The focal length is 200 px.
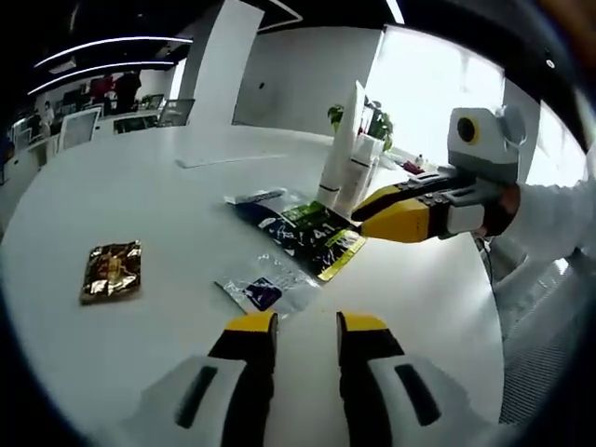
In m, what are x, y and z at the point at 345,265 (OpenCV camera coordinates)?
(0.045, 0.043, 0.193)

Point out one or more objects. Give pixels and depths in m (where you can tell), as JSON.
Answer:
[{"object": "gold foil packet", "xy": [112, 269]}, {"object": "plant", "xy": [375, 120]}, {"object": "white round table", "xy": [139, 185], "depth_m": 0.216}]

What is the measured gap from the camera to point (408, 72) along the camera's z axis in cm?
164.6

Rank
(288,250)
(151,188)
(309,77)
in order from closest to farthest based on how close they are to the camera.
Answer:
(288,250), (151,188), (309,77)

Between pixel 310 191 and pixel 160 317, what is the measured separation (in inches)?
11.47

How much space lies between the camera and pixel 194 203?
0.710ft

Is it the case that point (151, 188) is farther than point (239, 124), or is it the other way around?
point (239, 124)

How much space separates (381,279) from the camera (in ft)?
0.611

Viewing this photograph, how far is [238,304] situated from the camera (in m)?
0.127

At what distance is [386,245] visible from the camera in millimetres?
248

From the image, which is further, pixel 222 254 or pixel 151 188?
pixel 151 188

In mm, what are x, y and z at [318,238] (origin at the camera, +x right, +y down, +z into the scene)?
(19, 16, 216)

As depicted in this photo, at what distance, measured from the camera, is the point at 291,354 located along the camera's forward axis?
10.4 cm

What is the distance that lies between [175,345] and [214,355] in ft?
0.175

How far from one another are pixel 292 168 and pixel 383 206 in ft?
1.036

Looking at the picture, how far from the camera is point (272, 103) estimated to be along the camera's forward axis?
108.82 inches

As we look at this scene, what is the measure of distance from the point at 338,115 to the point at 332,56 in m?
2.154

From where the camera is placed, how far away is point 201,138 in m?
0.524
